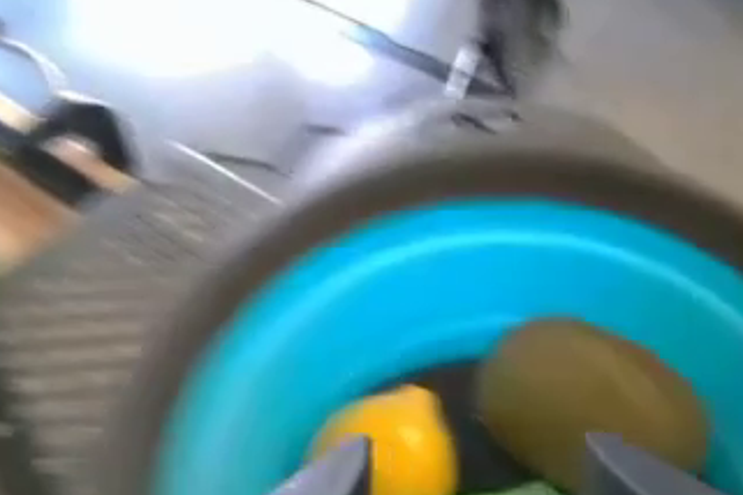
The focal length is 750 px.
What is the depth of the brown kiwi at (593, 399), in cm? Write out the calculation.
Actual span ≈ 6.3 cm
Endpoints: (480, 417), (690, 385)
Span in the image = sqrt((690 - 480)^2 + (417 - 385)^2) = 212 px
Distance from the camera = focal length * actual span / span in the image = 750 * 6.3 / 212 = 22.3 cm
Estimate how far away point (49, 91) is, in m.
1.91
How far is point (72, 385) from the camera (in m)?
0.27
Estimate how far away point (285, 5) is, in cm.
218.4
